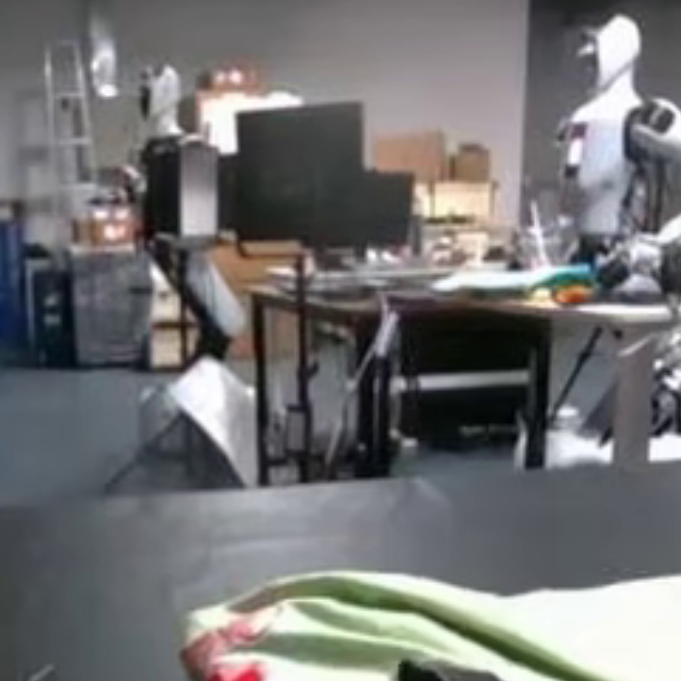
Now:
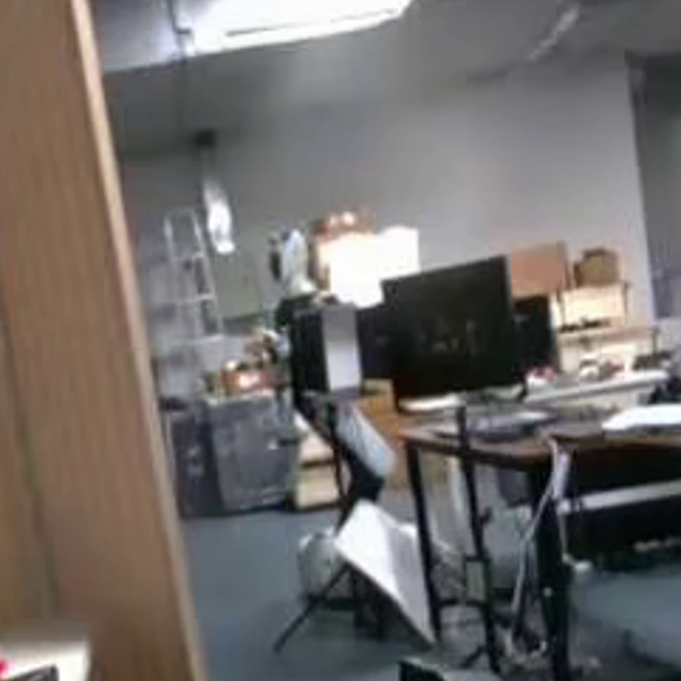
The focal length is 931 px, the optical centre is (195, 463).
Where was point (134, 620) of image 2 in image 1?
out of view
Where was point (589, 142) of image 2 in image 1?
[482, 39]
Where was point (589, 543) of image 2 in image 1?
[419, 422]
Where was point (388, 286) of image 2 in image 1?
[241, 120]
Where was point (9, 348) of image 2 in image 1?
out of view
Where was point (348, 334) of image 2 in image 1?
[208, 181]
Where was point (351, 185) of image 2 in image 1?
[247, 45]
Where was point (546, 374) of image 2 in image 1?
[402, 253]
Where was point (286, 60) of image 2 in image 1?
out of view
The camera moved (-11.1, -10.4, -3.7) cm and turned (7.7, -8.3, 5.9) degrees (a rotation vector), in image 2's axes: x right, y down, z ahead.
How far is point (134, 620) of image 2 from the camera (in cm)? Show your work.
Match in image 1: out of view, so can't triangulate
Depth by eye ~ 122.1 cm
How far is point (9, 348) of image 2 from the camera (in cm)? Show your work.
Match in image 1: out of view, so can't triangulate
Depth by eye ~ 146.1 cm
